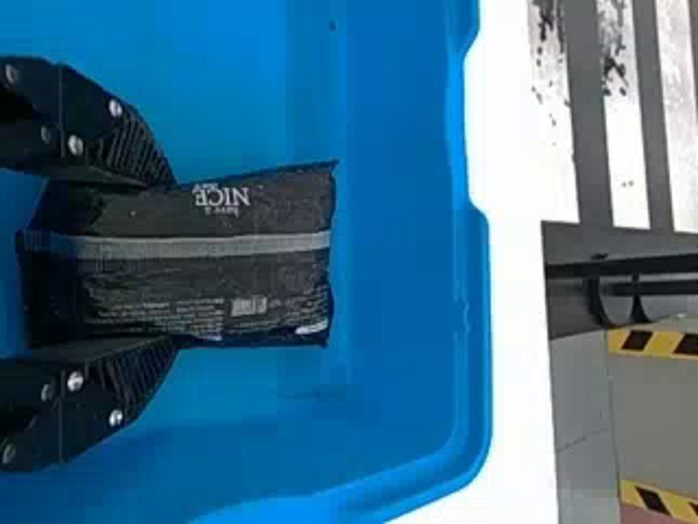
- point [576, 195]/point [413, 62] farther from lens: point [576, 195]
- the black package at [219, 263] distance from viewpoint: 17.0 cm
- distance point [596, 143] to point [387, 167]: 208.8 cm
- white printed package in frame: 0
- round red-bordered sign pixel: not in the image
